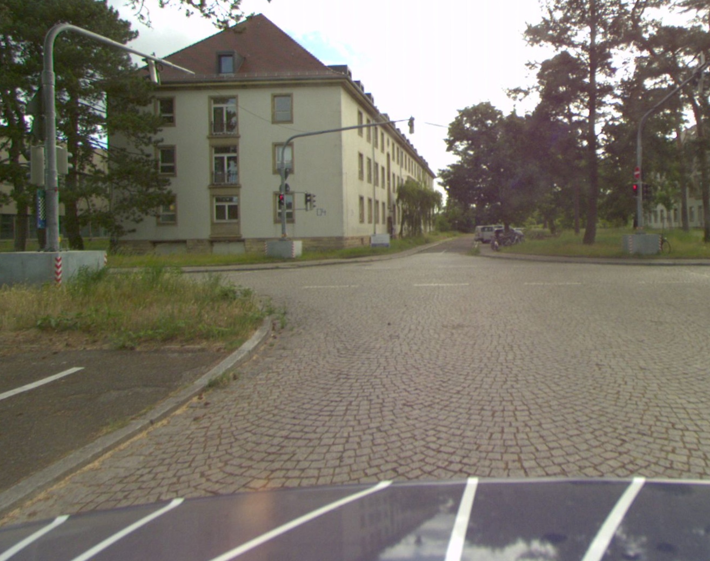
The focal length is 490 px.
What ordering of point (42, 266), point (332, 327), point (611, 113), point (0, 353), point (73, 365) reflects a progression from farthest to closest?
point (611, 113), point (42, 266), point (332, 327), point (0, 353), point (73, 365)

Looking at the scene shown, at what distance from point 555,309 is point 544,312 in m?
0.47

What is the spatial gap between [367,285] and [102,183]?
23.2 metres

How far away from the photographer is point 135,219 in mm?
33003

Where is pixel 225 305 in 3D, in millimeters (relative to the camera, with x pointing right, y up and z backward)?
(-2189, -402, -9820)

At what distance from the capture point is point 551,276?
14.7 meters

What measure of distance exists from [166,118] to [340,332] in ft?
100

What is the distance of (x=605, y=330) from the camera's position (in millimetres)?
7193

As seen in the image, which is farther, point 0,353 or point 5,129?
point 5,129

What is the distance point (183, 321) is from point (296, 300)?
4.60 meters

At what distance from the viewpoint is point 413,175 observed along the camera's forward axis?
67596mm

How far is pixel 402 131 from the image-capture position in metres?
61.8

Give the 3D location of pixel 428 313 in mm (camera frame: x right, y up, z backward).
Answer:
(1491, -637, -9661)

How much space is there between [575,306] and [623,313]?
1.20 metres

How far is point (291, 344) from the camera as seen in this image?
7968mm

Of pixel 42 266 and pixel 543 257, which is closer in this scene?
pixel 42 266

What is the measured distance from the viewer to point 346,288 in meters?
14.4

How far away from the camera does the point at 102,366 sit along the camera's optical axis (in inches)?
269

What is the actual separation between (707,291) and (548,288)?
3.92 m

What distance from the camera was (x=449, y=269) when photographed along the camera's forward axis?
18.8 m

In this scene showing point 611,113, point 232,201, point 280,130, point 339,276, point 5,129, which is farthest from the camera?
point 232,201

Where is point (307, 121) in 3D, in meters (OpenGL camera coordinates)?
(-3.04, 11.12, -35.23)
